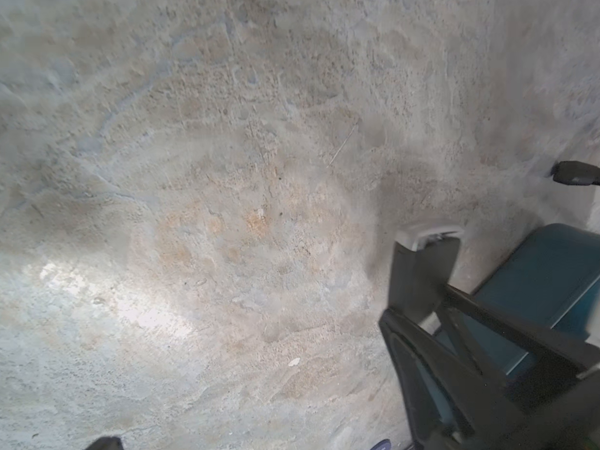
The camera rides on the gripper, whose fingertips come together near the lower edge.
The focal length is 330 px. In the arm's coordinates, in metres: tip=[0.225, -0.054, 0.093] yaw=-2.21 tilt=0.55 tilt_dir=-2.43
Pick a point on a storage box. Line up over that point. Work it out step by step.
Storage box: at (549, 281)
Where the gripper would land: (186, 290)
Error right in the image: about 0.291 m
Error up in the image: about -0.073 m (as if seen from straight overhead; perspective puts the point's pixel above the landing spot)
Image right, in the arm's axes = (cos(yaw), sin(yaw)) = (cos(-2.21), sin(-2.21)) = (-0.597, -0.803)
Image up, in the arm's axes = (-sin(yaw), cos(yaw)) = (0.803, -0.597)
Move = error right * image right + error up * image up = 0.291 * (-0.597, -0.803) + (-0.073) * (0.803, -0.597) = (-0.232, -0.190) m
Goal = tip + move = (0.225, -0.054) + (-0.232, -0.190) = (-0.007, -0.244) m
Distance to move = sqrt((-0.232)^2 + (-0.190)^2) = 0.300 m
Lined up before moving (within 0.02 m)? 0.300 >= 0.02, so no
